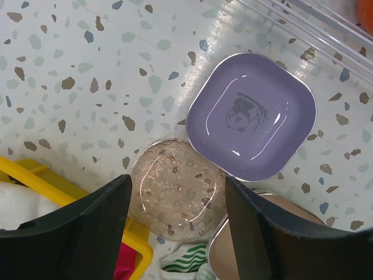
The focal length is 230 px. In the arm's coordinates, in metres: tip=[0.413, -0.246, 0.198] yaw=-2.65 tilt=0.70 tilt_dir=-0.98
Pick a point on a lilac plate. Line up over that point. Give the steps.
Lilac plate: pixel (251, 117)
Going straight down, the gripper lands at: (192, 144)
Offset right in the image ~ 0.081 m
Offset up in the image ~ 0.034 m
Image right, in the arm's axes = (cos(yaw), sin(yaw)) = (cos(-2.65), sin(-2.65)) = (-0.882, -0.472)
Image up, in the arm's axes = (-sin(yaw), cos(yaw)) = (0.472, -0.882)
Move = offset right * image right + offset up * image up = 0.081 * (-0.882, -0.472) + 0.034 * (0.472, -0.882) = (-0.055, -0.068) m
Goal = tip + move = (0.413, -0.246) + (-0.055, -0.068) = (0.358, -0.314) m
Length of the move = sqrt((-0.055)**2 + (-0.068)**2) = 0.087 m
Lined up before the move (within 0.02 m)? 0.087 >= 0.02, so no
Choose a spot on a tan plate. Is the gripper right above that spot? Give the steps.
Tan plate: pixel (178, 195)
Going straight down, the gripper lands at: (192, 144)
Offset right in the image ~ -0.023 m
Offset up in the image ~ -0.084 m
Image right, in the arm's axes = (cos(yaw), sin(yaw)) = (cos(-2.65), sin(-2.65)) = (-0.882, -0.472)
Image up, in the arm's axes = (-sin(yaw), cos(yaw)) = (0.472, -0.882)
Move = offset right * image right + offset up * image up = -0.023 * (-0.882, -0.472) + (-0.084) * (0.472, -0.882) = (-0.019, 0.085) m
Goal = tip + move = (0.413, -0.246) + (-0.019, 0.085) = (0.394, -0.161) m
Length of the move = sqrt((-0.019)**2 + 0.085**2) = 0.087 m
Lined up (within 0.02 m)? 0.087 >= 0.02, so no
